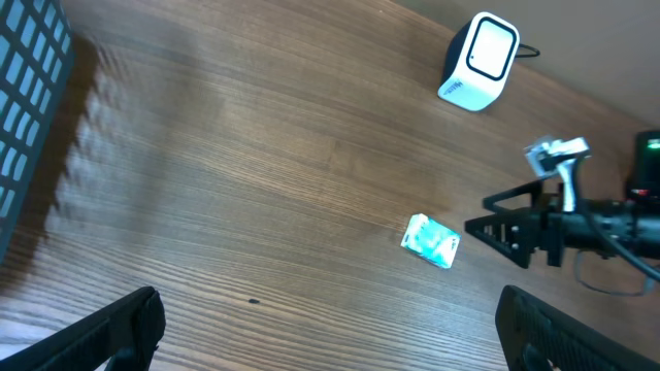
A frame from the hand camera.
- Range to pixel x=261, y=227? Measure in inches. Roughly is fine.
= 17
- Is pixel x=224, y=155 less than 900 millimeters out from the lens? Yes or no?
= Yes
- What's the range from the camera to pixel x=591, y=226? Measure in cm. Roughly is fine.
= 33
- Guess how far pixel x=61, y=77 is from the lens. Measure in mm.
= 375
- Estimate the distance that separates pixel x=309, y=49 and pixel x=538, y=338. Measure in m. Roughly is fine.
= 0.50
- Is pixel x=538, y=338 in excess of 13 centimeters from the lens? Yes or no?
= No
